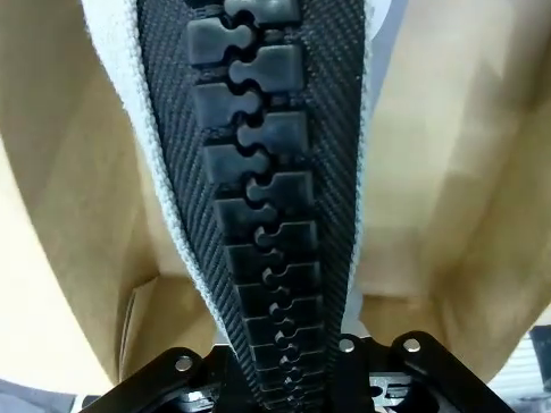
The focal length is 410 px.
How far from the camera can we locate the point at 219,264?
0.065 meters

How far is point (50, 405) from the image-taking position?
9.992ft

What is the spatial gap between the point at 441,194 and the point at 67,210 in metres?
0.172

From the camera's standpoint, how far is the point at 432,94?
167 mm

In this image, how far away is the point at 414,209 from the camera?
20.8 cm

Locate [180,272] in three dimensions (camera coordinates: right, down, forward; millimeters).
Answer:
(-59, 42, 251)

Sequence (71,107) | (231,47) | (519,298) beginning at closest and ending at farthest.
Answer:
1. (231,47)
2. (71,107)
3. (519,298)

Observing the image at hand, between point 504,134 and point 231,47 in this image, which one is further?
point 504,134

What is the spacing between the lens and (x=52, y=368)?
0.597 feet

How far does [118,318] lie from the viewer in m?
0.192

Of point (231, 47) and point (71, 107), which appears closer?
point (231, 47)

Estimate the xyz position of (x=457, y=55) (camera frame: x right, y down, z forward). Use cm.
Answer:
(7.6, -6.3, 15.3)

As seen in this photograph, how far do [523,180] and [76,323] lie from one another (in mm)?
200

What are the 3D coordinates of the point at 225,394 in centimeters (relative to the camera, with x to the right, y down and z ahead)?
(-1.1, 4.4, 8.9)

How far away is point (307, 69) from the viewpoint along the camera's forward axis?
0.051 m

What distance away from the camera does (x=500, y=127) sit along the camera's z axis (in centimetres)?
17.2

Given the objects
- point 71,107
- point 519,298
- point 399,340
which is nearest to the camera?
point 399,340

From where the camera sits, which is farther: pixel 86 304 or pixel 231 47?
pixel 86 304

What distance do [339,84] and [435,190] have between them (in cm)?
16.4

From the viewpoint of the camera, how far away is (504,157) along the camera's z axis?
178mm

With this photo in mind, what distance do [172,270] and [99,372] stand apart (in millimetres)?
85

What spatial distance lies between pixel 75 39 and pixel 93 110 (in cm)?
3.1
